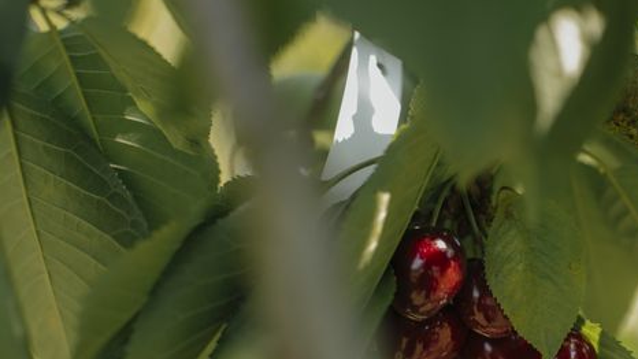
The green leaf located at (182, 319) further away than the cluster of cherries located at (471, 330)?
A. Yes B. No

B

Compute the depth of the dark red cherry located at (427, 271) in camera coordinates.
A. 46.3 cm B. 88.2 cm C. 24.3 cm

A

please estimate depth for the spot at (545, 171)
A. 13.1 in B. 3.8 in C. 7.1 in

A

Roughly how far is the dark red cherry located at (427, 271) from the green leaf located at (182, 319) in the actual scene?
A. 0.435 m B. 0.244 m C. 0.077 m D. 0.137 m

C

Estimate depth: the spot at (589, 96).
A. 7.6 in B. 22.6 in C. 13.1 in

C

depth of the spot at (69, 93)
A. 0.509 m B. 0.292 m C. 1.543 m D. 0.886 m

A

